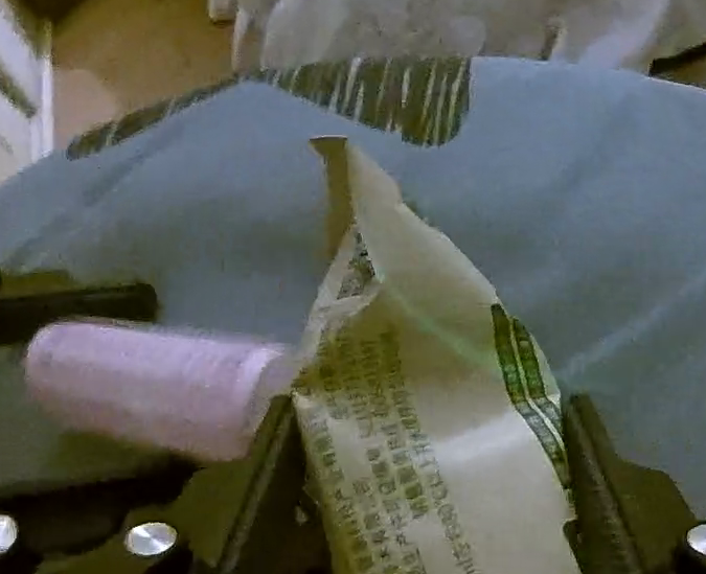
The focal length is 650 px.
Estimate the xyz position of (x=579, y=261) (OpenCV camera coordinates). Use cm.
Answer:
(5.4, -0.6, 14.7)

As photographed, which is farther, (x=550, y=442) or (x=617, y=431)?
(x=617, y=431)

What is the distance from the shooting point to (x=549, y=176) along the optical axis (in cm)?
16.1

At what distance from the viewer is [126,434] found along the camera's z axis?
129 mm

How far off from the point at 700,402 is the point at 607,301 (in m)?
0.032

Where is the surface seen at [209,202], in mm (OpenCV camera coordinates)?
(-46, -27, 204)

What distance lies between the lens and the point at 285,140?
0.670ft

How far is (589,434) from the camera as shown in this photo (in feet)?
0.308

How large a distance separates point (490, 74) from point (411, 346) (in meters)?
0.113

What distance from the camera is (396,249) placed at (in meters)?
0.114

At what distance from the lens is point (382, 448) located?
0.098 metres

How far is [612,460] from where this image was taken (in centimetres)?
8.7

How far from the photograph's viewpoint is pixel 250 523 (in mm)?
81

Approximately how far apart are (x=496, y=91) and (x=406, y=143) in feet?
0.102

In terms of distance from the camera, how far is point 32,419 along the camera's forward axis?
0.185m

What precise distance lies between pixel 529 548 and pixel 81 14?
1900 mm

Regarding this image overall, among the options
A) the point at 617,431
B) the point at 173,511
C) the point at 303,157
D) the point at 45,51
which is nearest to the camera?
the point at 173,511

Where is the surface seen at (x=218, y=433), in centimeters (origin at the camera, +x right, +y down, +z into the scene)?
(-2.5, 2.7, 11.6)

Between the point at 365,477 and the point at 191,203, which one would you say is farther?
the point at 191,203

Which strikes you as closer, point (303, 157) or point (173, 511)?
point (173, 511)

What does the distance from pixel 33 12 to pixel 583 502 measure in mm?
2014

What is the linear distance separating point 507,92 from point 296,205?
7.1 cm

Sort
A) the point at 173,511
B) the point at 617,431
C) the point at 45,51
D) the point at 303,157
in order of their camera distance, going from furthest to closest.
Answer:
the point at 45,51, the point at 303,157, the point at 617,431, the point at 173,511
